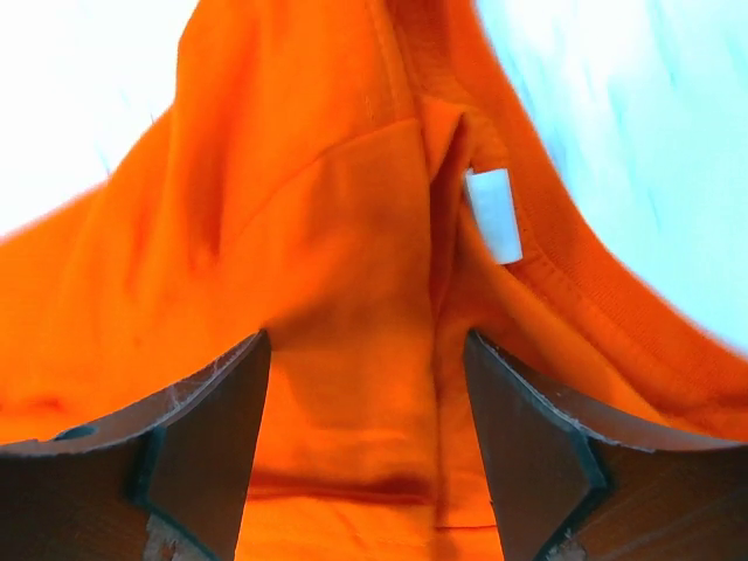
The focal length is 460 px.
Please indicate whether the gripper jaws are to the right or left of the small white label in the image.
left
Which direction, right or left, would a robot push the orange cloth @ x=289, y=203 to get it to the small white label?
right
